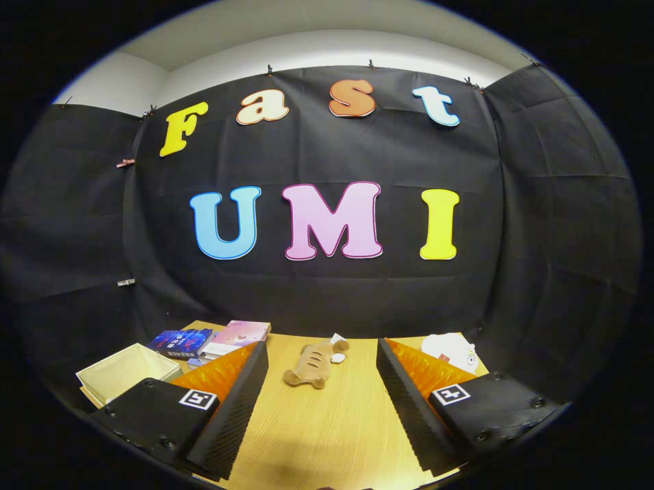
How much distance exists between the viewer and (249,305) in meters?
0.863

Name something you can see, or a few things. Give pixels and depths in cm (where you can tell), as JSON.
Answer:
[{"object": "black cloth wall", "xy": [323, 292], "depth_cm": 82.8}, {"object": "wooden table", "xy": [323, 435]}, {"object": "cream open-topped box", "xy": [116, 376]}]

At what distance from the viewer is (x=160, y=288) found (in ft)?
2.998

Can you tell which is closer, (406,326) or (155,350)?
(155,350)

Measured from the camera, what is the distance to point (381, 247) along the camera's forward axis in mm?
795

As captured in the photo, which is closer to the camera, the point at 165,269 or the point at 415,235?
the point at 415,235

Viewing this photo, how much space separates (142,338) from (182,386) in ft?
4.296

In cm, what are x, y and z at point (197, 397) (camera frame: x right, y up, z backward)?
(-5.2, -7.0, -5.7)

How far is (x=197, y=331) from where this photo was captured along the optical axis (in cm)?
65.9

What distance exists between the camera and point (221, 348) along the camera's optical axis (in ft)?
1.717

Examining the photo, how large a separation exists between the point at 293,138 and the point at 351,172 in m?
0.278

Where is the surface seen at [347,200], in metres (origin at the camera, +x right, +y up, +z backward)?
(0.075, 0.184, -0.787)

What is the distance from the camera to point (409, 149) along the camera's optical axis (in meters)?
0.747

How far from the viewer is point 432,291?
0.795m

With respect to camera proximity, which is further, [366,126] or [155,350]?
[366,126]

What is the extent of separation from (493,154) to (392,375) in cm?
108.2

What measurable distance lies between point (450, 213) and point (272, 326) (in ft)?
2.909

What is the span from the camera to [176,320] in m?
0.935
